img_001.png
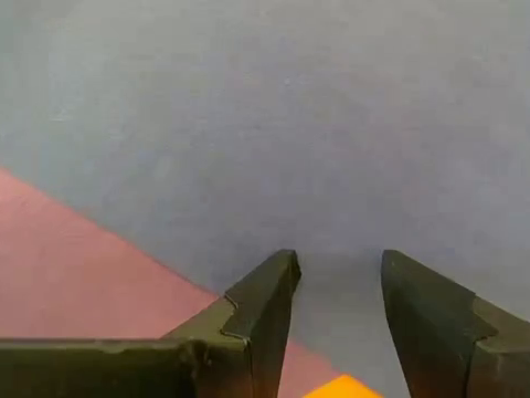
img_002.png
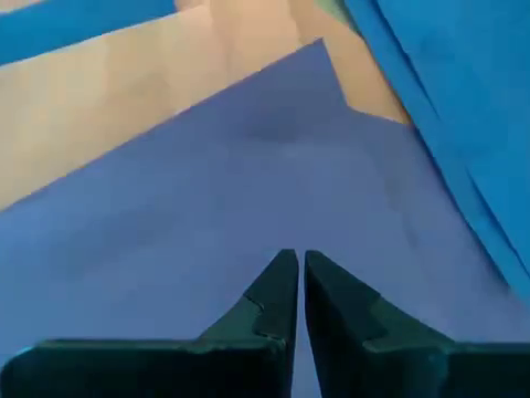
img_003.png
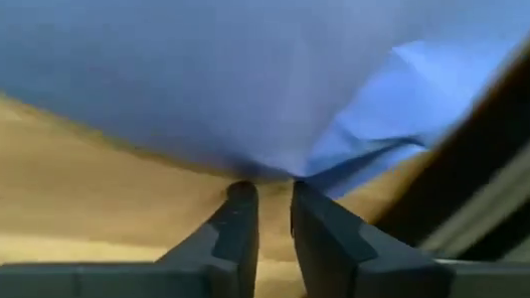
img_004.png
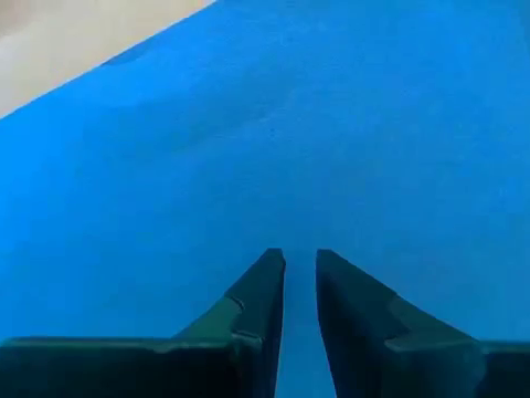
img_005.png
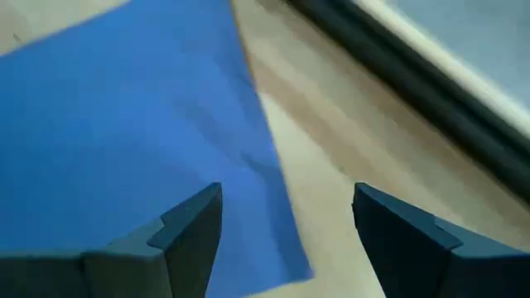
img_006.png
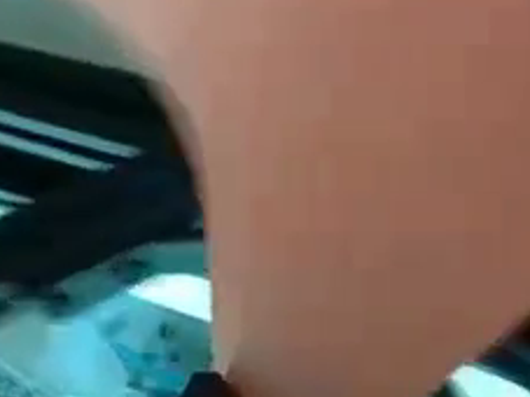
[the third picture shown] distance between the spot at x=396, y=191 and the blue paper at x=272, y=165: 5 centimeters
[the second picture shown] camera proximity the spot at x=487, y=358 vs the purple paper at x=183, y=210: the spot at x=487, y=358
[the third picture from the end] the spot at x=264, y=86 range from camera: 11 centimeters
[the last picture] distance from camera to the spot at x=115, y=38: 19 centimeters
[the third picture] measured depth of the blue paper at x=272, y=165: 11 centimeters
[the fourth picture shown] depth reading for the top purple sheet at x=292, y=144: 11 centimeters
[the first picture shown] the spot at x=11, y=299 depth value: 11 centimeters
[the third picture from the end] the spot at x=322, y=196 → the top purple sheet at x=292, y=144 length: 2 centimeters
